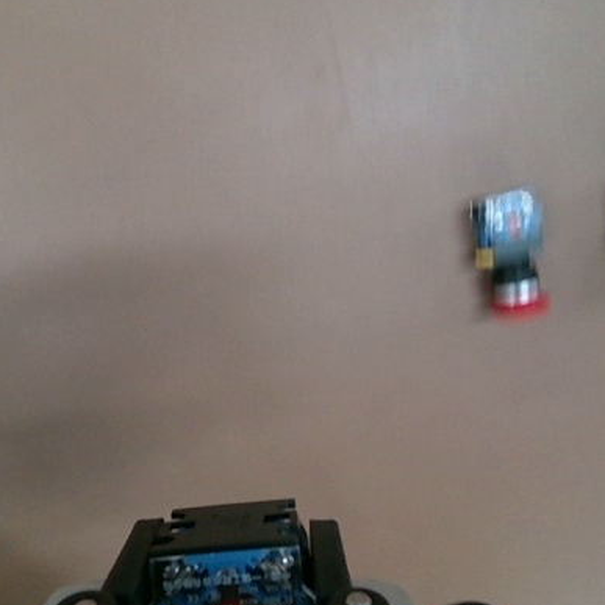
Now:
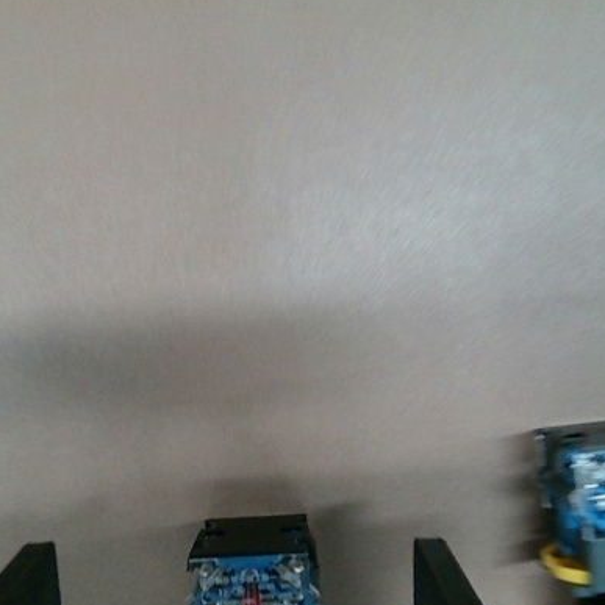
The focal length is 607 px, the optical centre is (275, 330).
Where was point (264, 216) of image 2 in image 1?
[344, 106]
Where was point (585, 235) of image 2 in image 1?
[492, 100]
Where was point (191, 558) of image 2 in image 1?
moved
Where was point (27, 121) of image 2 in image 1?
[225, 69]
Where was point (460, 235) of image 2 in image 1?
[435, 106]
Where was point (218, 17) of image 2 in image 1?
[314, 9]
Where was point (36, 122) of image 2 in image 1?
[229, 70]
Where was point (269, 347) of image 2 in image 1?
[352, 170]
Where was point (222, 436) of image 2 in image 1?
[333, 216]
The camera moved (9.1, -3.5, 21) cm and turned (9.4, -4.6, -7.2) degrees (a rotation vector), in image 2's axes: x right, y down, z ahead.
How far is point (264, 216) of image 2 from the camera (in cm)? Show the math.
Same point in image 1: (344, 106)
Lens distortion: small
Corrected for the turn = (344, 106) rotated by (-9.4, 4.6, 7.2) degrees = (410, 224)
Disparity in x = 410 − 264 = 146 px
Pixels from centre = 410 − 275 = 135 px
Depth = (focal length × move right − pixels from centre × move ahead) / disparity = (607 × 9.1 − 135 × 21) / 146 = (5523.7 − 2835) / 146 = 2688.7 / 146 = 18.4 cm
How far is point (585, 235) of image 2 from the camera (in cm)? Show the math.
Same point in image 1: (492, 100)
Lens distortion: small
Corrected for the turn = (492, 100) rotated by (-9.4, 4.6, 7.2) degrees = (559, 233)
Disparity in x = 559 − 585 = -26 px
Pixels from centre = 559 − 275 = 284 px
Depth = (focal length × move right − pixels from centre × move ahead) / disparity = (607 × 9.1 − 284 × 21) / (-26) = (5523.7 − 5964) / (-26) = -440.3 / (-26) = 16.9 cm
